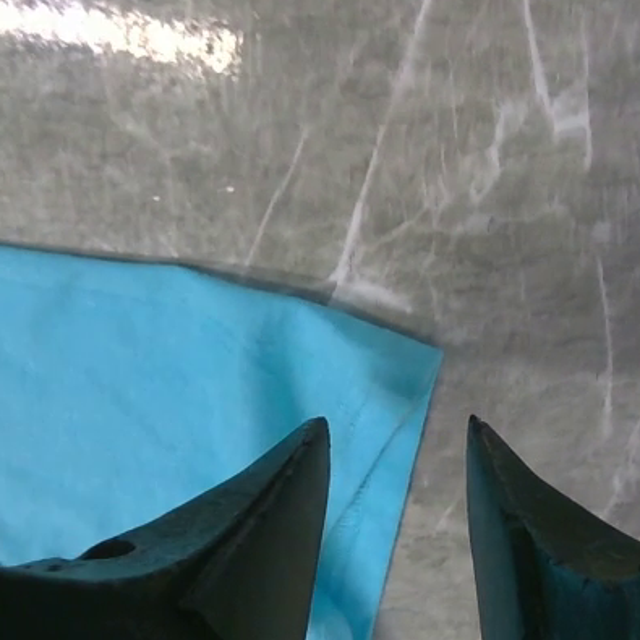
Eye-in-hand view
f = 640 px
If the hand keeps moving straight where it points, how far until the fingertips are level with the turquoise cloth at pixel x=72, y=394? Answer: 1.2 in.
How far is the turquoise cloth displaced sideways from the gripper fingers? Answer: Left: 3.8 in.
